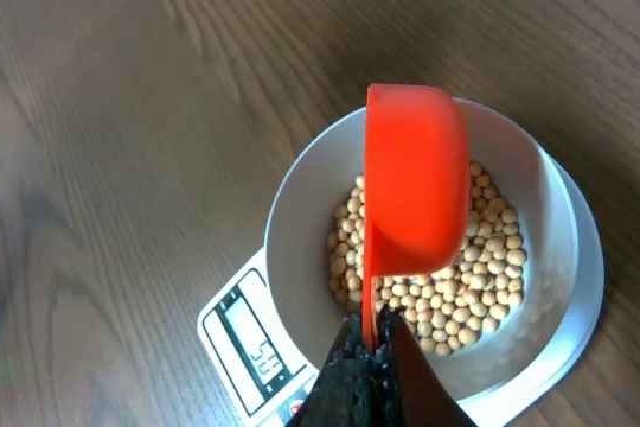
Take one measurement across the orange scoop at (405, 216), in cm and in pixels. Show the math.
Actual size ≈ 2.8 cm
Endpoints: (365, 216), (466, 218)
Size in the image = √((466 - 365)² + (218 - 216)²) = 101 px
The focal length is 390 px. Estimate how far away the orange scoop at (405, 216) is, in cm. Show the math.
Depth = focal length × actual size / size in the image = 390 × 2.8 / 101 = 10.8 cm
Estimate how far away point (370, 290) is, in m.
0.093
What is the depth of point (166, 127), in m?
0.323
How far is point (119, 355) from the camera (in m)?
0.278
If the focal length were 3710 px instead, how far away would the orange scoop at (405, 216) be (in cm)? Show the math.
Depth = focal length × actual size / size in the image = 3710 × 2.8 / 101 = 102.9 cm
